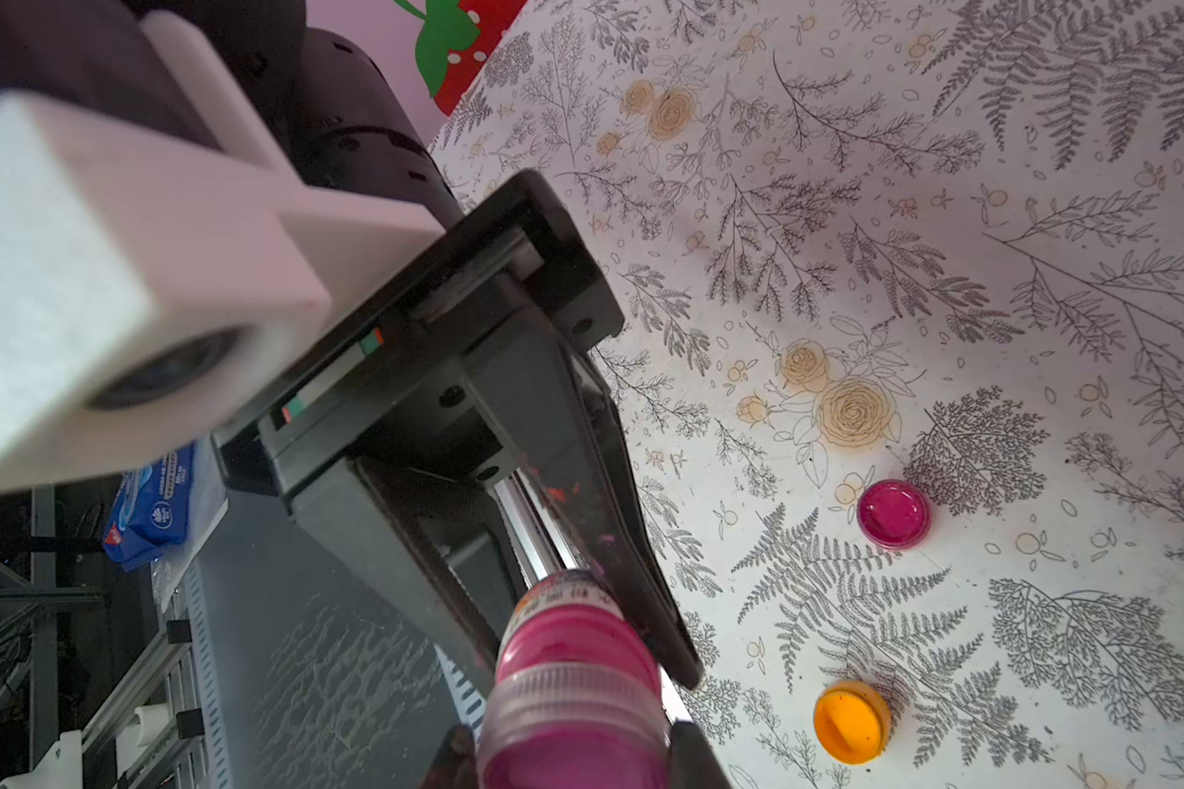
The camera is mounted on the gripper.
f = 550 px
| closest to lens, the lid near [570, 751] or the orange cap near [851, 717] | lid |
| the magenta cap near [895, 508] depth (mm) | 270 |
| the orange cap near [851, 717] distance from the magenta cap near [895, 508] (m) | 0.102 |
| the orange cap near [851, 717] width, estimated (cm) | 3.6 |
